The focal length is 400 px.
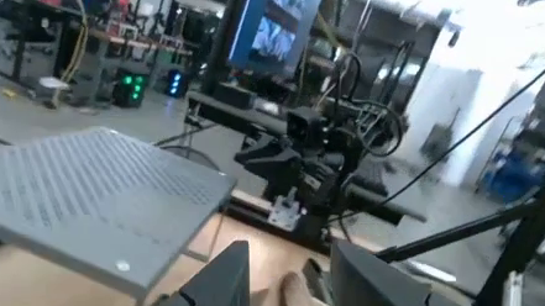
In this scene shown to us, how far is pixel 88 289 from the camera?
0.432m

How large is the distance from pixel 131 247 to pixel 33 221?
0.239 feet

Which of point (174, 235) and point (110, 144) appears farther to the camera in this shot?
point (110, 144)

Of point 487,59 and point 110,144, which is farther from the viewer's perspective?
point 487,59

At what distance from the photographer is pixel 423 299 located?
71 mm

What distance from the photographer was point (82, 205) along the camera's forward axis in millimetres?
326

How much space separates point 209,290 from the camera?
0.236 feet

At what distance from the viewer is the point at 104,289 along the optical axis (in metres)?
0.442

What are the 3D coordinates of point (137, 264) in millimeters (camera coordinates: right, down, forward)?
(-95, 79, 272)

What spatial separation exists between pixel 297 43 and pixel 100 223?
1584 millimetres

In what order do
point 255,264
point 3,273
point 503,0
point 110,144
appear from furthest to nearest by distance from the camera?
point 503,0
point 255,264
point 110,144
point 3,273

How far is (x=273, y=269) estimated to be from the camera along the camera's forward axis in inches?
25.12

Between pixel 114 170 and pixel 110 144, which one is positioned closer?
pixel 114 170

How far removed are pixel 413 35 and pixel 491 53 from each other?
87.6 cm

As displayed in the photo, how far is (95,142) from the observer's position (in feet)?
1.580

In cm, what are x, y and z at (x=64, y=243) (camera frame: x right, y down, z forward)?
(-14.6, 6.3, 26.8)

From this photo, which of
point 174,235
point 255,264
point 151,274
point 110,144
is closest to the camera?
point 151,274

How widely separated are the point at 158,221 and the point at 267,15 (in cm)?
112.6

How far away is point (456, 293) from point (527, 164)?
15.625 feet

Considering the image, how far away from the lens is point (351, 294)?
0.088 metres

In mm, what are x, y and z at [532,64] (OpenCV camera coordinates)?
(2869, -969, 4645)

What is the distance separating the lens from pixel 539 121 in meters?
4.641

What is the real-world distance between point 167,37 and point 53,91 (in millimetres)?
1653
